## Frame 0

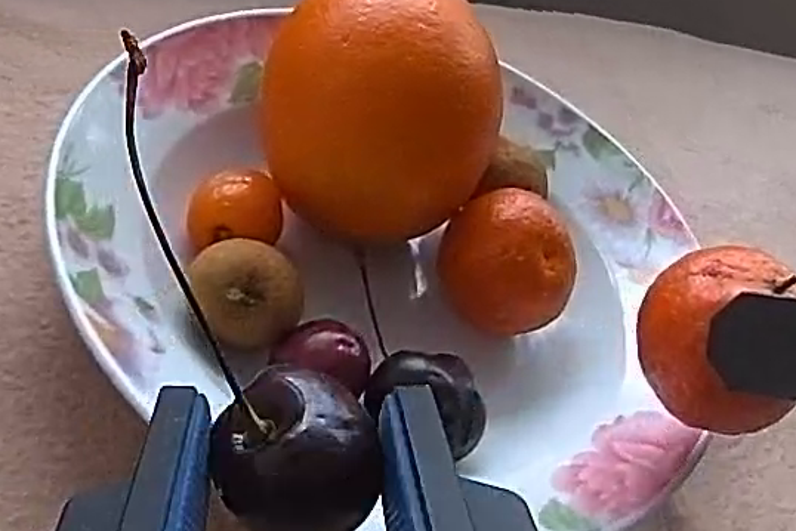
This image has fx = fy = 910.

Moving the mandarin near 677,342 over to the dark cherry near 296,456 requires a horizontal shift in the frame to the left.
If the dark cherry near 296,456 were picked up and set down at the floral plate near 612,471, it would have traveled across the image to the right.
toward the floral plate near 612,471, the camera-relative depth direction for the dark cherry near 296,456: farther
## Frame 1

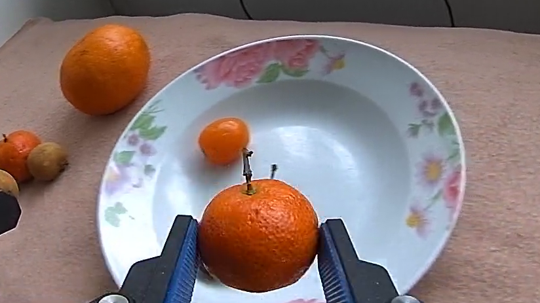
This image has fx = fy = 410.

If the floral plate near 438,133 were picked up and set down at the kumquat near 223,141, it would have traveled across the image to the left.
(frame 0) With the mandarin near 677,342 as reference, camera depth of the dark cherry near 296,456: closer.
